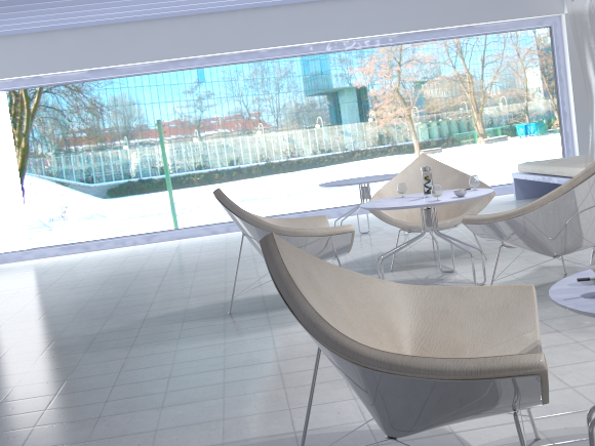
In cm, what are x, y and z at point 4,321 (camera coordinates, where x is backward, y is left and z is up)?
(-634, 200, -67)

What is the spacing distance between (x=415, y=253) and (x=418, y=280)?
1159 mm

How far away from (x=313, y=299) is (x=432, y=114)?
9966 mm

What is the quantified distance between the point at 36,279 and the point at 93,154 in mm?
3665

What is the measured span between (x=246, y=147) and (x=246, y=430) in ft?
29.2

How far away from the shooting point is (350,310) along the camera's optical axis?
8.71 ft

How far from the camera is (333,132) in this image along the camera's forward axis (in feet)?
39.5

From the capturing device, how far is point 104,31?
9.98 meters

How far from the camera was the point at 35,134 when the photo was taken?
11756 millimetres

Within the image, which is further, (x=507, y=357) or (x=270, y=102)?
(x=270, y=102)

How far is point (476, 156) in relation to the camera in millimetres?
12221

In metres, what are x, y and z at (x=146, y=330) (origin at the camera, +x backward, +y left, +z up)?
(-5.33, 0.88, -0.63)

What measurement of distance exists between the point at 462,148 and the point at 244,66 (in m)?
3.10

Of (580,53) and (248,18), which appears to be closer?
(580,53)

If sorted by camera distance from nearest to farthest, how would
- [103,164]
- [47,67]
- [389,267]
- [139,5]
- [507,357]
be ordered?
[507,357]
[389,267]
[139,5]
[47,67]
[103,164]

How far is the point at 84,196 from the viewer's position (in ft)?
38.9

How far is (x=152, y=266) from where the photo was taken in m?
8.30

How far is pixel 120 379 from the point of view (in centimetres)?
425

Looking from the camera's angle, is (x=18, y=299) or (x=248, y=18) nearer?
(x=18, y=299)

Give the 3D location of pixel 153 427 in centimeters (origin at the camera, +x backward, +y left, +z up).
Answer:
(-345, 54, -77)

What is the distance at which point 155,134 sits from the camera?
11866mm

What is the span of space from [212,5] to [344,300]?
24.7ft

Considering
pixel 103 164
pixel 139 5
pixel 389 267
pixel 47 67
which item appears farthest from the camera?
pixel 103 164
